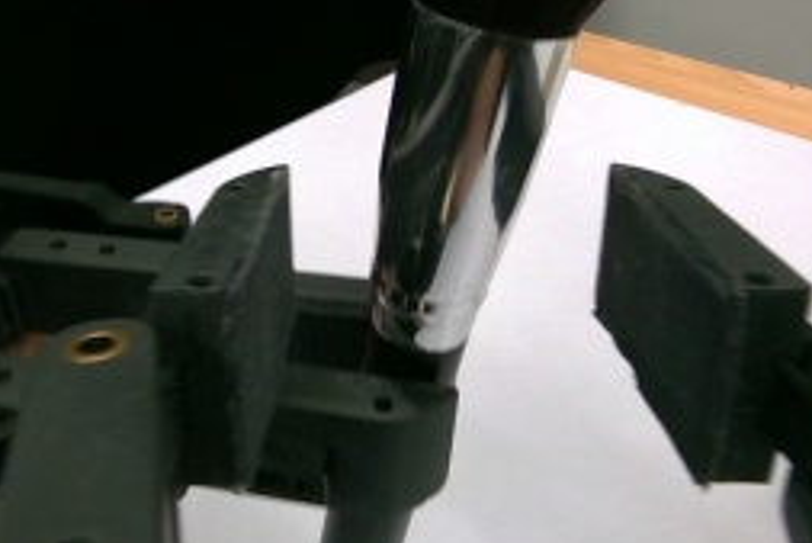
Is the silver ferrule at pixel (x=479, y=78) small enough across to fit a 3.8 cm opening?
Yep.
